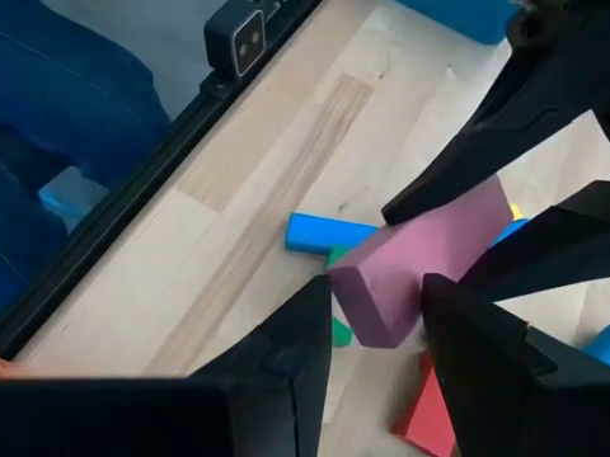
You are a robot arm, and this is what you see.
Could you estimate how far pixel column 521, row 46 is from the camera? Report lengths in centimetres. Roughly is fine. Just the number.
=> 12
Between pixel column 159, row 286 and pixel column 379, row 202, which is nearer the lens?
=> pixel column 159, row 286
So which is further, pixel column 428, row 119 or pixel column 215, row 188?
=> pixel column 428, row 119
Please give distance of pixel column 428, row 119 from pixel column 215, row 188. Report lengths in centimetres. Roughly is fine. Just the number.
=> 20
